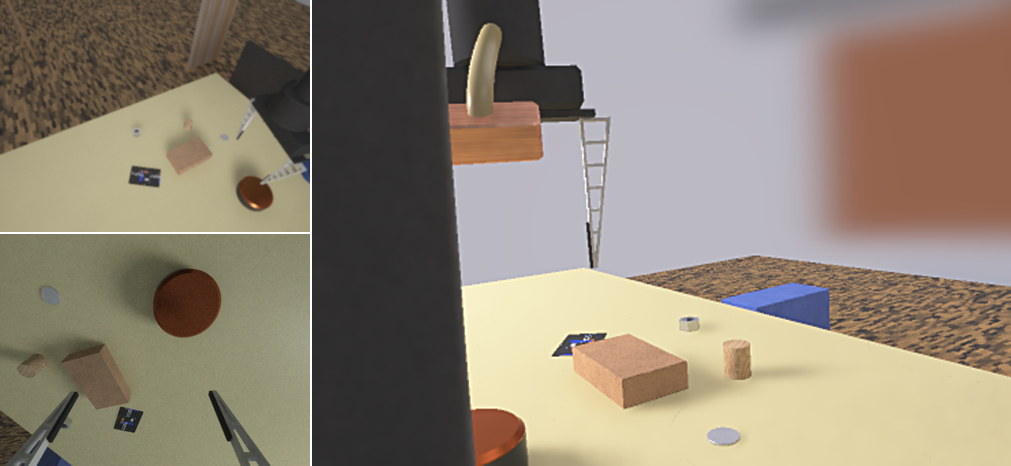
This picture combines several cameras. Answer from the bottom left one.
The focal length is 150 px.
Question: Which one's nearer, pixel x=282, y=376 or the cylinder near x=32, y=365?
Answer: cylinder near x=32, y=365

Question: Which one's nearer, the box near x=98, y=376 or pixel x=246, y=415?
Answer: box near x=98, y=376

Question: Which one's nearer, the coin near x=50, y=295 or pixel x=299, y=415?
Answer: coin near x=50, y=295

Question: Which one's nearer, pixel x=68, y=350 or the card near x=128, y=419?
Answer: pixel x=68, y=350

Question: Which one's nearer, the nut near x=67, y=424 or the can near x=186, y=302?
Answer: can

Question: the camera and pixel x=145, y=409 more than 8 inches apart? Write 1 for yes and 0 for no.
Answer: 1

